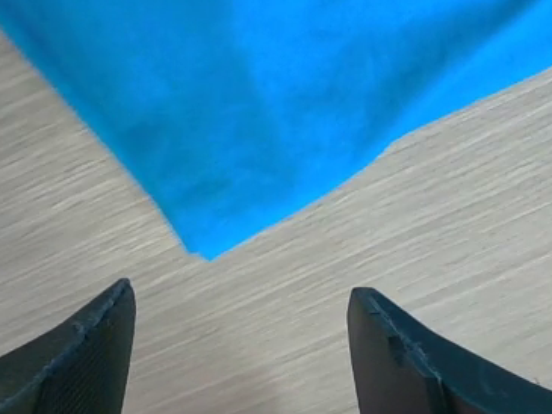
**Question:** What lateral correction lines the TCP up with the blue cloth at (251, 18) (cm)? Leave out the unit. Count left as positive.
**Answer:** -0.2

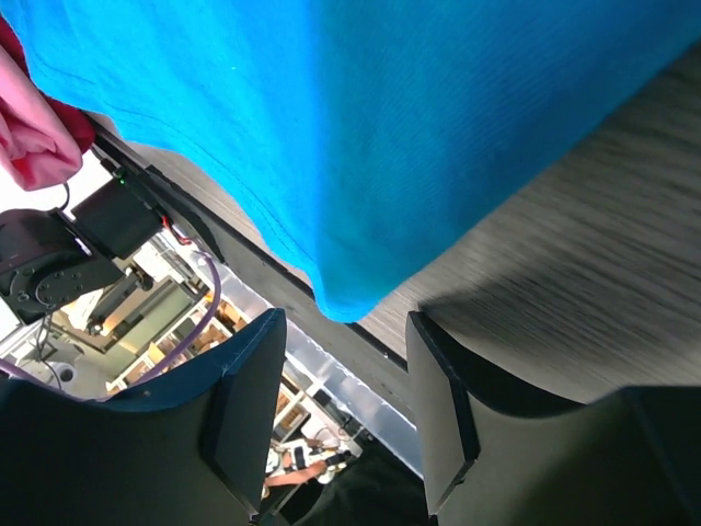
**Question:** What lateral correction lines the TCP up with the cloth at (366, 126) (cm)? Leave out the unit. Count left as positive.
**Answer:** -0.6

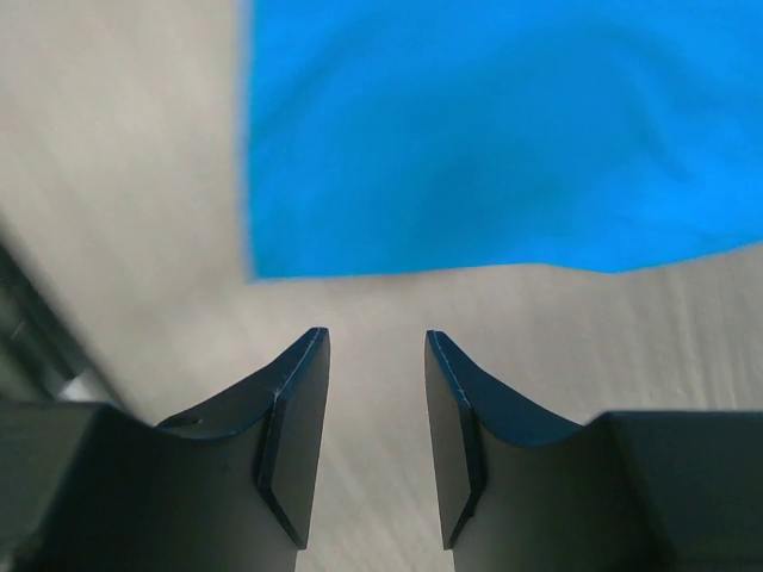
**Question:** What lateral correction lines the TCP up with the cloth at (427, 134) (cm)? Leave out the unit. Positive means left.
**Answer:** -2.2

